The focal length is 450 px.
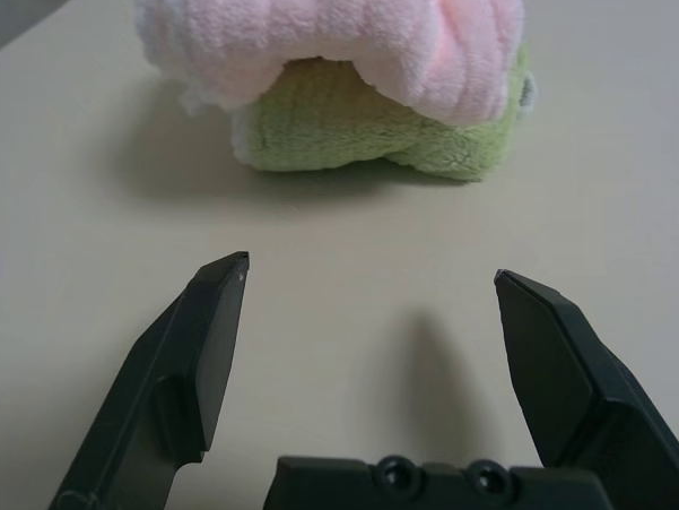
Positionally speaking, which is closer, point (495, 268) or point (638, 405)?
point (638, 405)

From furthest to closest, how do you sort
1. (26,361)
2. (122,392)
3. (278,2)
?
(26,361) → (278,2) → (122,392)

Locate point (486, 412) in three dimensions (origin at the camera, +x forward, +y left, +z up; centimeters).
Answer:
(14.9, -4.9, -5.3)

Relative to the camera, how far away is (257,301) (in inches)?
6.92

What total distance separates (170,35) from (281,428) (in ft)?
0.42

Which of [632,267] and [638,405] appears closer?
[638,405]

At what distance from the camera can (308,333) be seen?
167 mm

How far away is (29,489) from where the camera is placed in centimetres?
14.0

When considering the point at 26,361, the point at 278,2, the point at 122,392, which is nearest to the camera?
the point at 122,392

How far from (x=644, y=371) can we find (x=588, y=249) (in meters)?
0.05

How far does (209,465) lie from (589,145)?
206 millimetres

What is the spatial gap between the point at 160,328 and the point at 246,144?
0.374 feet

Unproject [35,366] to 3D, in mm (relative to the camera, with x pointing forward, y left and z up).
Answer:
(163, 113, -42)

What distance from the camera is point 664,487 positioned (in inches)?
2.78

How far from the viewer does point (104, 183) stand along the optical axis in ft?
0.70

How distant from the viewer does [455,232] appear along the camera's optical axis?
0.19 meters

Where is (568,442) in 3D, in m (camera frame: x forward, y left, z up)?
(0.087, -0.045, -0.037)

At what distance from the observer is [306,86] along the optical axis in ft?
0.57

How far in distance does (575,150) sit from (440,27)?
0.11 metres

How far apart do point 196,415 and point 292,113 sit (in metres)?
0.13

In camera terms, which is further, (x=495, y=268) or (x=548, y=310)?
(x=495, y=268)

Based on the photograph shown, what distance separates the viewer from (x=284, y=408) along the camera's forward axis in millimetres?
153

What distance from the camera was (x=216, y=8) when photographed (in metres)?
0.12
